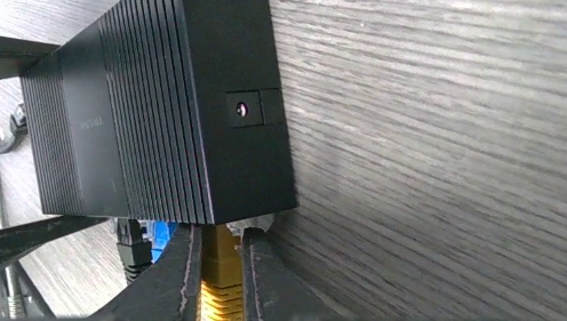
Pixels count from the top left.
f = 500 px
Operator: Estimate the real-world distance between the surface at column 222, row 145 and the surface at column 76, row 50.
(a) 4 cm
(b) 8 cm
Robot: b
Operator: If I'm looking through this camera, how far away is the surface at column 246, row 75?
(a) 3 cm
(b) 8 cm
(c) 13 cm
(d) 5 cm
Robot: c
Operator: Determine whether the surface at column 256, row 93 is positioned farther from the camera than the surface at column 270, row 278.
(a) No
(b) Yes
Robot: b
Operator: For my depth test, please say which of the surface at column 76, row 50 and the surface at column 552, row 193 is the farther object.
(a) the surface at column 76, row 50
(b) the surface at column 552, row 193
Robot: a
Operator: Between the surface at column 256, row 93 and the surface at column 552, row 193, how far is it?
(a) 3 cm
(b) 2 cm
(c) 7 cm
Robot: c
